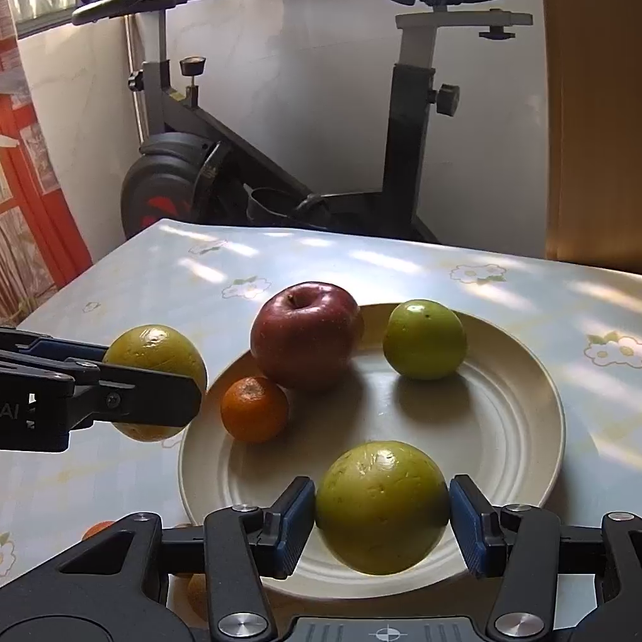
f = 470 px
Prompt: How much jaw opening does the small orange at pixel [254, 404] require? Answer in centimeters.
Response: 3.7 centimeters

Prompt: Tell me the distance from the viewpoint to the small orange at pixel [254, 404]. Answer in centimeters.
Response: 24.4 centimeters

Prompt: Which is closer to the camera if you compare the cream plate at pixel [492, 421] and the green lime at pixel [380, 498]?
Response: The green lime

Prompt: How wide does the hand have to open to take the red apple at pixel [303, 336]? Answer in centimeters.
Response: 5.7 centimeters

